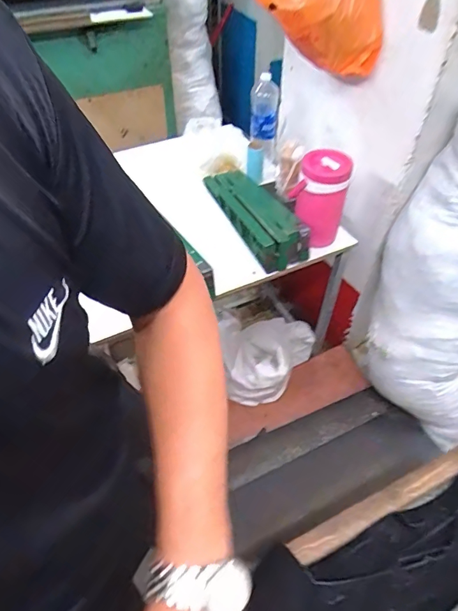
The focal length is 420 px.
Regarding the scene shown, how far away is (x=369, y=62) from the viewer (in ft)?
3.73

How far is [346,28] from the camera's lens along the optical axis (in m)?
1.10

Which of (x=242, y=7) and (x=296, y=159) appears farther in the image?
(x=242, y=7)

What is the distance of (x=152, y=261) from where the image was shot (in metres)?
0.34

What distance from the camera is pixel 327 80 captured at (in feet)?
4.71

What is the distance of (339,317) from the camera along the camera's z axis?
178.2 centimetres

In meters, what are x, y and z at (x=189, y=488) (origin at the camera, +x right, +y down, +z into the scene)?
(-0.031, 0.146, 0.339)

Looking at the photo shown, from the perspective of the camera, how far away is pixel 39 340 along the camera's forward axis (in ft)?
0.74

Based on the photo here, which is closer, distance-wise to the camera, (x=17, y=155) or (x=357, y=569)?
(x=17, y=155)

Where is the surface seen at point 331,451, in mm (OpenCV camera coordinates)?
(373, 532, 1547)

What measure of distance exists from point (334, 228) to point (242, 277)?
0.30 m

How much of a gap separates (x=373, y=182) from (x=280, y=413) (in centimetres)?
90.4

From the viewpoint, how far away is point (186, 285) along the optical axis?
397 millimetres

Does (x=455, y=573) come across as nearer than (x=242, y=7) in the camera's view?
Yes

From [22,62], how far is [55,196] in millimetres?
69

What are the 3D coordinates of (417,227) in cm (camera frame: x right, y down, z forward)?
(54.2, -22.5, 121.9)

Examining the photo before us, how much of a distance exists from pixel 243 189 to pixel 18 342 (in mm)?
1251

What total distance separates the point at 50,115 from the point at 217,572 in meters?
0.33

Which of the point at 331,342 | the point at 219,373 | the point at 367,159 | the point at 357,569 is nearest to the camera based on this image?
the point at 219,373

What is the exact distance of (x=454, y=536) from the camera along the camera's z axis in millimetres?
481

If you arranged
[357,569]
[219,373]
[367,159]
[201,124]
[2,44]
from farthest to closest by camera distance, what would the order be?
[201,124] > [367,159] > [357,569] > [219,373] > [2,44]

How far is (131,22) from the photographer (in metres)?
2.05

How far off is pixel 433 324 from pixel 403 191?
40.2cm
